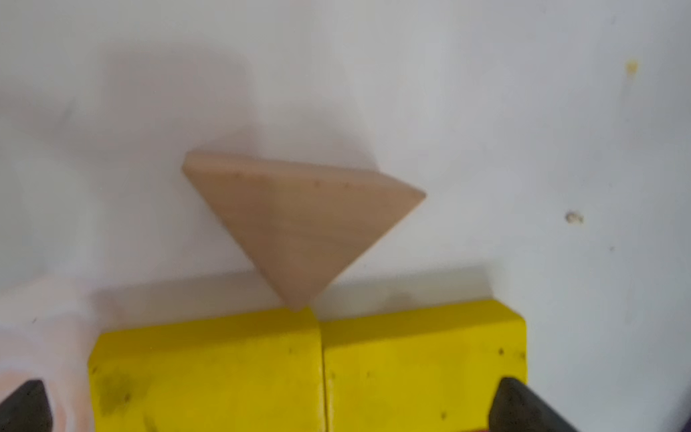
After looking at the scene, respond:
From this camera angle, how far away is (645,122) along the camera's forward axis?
6.41 inches

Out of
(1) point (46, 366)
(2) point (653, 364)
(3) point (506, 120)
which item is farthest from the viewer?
(2) point (653, 364)

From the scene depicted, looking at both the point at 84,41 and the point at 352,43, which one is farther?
the point at 352,43

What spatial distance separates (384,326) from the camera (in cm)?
14.1

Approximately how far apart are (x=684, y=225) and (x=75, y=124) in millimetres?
200

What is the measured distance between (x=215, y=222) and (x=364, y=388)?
0.198 ft

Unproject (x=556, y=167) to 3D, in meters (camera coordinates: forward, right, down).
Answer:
(0.157, 0.067, -0.016)

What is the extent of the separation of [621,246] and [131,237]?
0.159 m

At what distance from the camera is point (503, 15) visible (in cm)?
14.0

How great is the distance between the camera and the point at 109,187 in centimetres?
11.7

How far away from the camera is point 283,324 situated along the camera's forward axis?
0.129 metres

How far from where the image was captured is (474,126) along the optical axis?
14.5 cm

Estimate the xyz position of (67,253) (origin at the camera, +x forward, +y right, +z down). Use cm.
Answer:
(11.7, -7.8, 1.0)

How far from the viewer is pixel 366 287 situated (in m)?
0.146

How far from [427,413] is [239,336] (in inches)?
2.33

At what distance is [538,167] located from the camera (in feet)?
0.507

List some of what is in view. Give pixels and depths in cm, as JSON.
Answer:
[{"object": "tan triangle", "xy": [300, 223], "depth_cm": 10.5}]

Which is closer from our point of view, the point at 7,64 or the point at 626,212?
the point at 7,64
